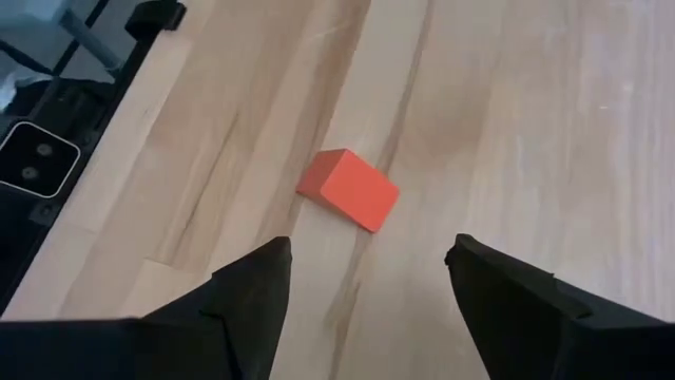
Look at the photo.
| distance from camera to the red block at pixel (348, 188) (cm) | 18.3 |
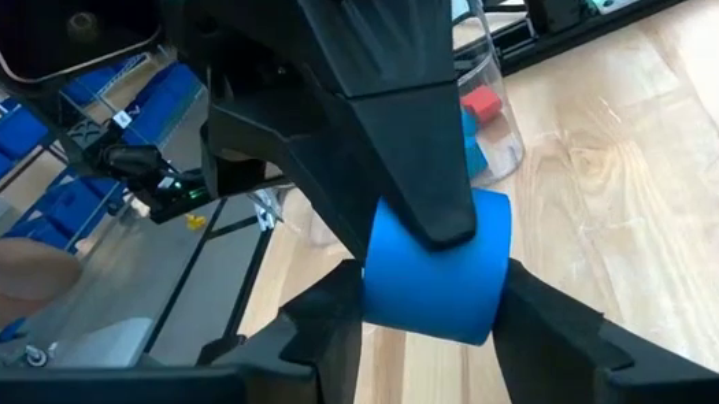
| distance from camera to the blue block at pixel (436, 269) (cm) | 9.4 |
